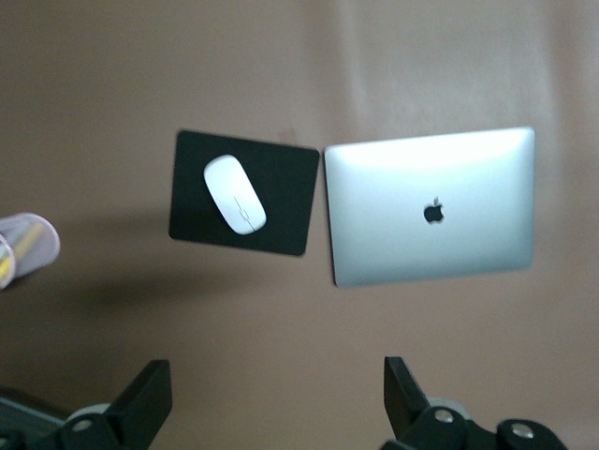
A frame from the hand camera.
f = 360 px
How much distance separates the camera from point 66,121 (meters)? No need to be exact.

0.51

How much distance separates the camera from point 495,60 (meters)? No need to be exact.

0.50

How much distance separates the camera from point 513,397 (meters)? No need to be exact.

0.60

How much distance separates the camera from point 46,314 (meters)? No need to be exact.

0.56

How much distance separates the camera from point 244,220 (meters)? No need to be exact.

0.52

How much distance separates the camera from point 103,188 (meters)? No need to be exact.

0.52

